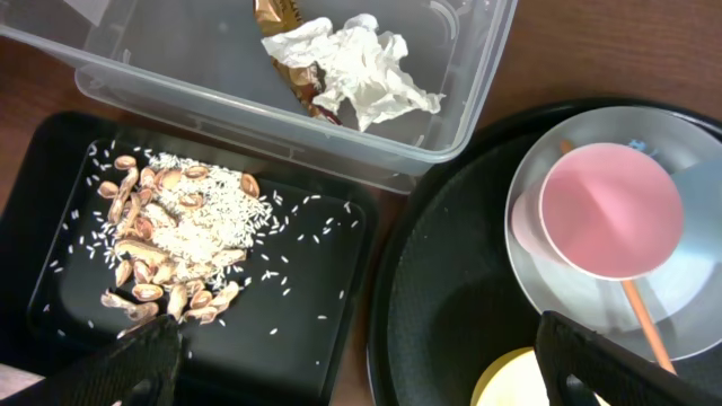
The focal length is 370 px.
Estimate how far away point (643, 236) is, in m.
0.209
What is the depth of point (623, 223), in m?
0.217
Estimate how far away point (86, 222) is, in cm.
30.4
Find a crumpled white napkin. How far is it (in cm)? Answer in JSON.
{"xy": [361, 73], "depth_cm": 27.0}
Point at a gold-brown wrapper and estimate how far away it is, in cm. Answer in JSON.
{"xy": [300, 80], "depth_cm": 28.6}
